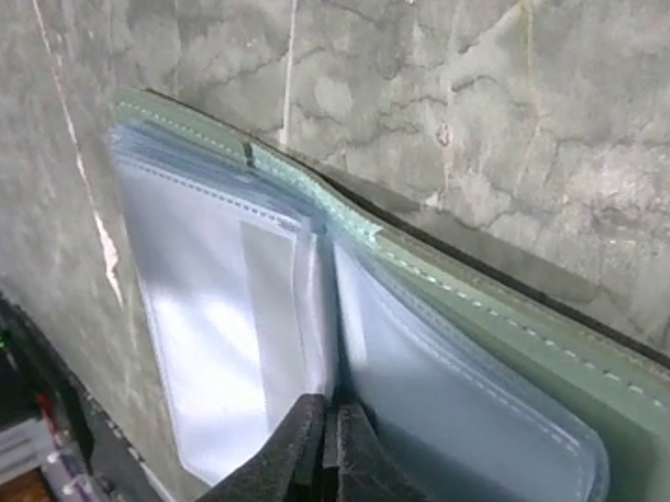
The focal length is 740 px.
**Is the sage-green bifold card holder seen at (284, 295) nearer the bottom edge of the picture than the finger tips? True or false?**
False

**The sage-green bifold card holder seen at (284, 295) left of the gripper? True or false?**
True

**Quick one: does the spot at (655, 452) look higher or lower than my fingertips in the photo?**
Lower

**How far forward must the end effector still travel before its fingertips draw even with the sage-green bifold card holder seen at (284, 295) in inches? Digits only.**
0.6

